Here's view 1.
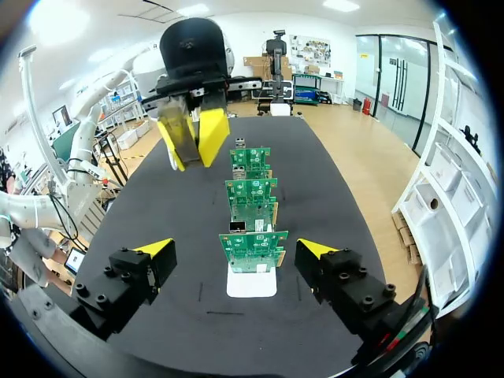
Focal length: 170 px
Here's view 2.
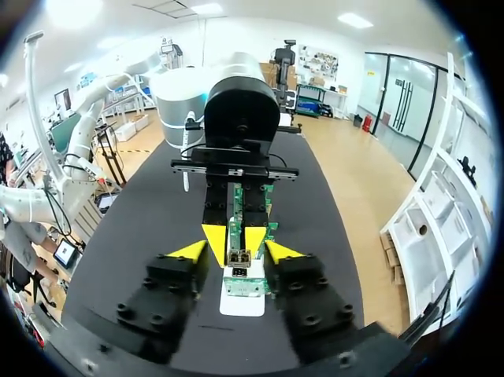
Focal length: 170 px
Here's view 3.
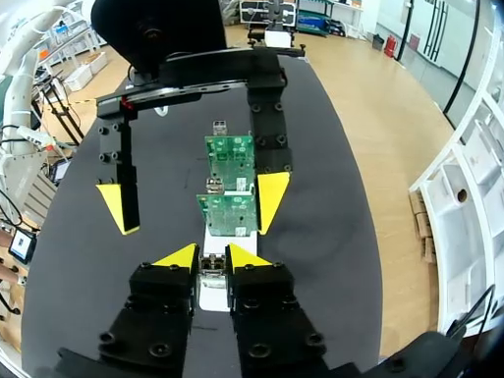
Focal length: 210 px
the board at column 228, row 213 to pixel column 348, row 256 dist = 22.0 cm.
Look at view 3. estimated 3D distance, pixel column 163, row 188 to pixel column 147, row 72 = 27.4 cm.
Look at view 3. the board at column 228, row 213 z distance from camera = 22.2 cm.
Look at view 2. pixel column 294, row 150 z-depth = 65.0 cm.
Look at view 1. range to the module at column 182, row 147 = 9.7 cm.
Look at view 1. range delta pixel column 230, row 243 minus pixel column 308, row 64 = -281.2 cm.
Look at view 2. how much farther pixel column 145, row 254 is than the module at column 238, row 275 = 15.1 cm.
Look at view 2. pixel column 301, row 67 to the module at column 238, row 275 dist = 421.4 cm.
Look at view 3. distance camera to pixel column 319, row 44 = 247.7 cm.
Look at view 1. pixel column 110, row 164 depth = 133.2 cm.
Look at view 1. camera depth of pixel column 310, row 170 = 43.4 cm.
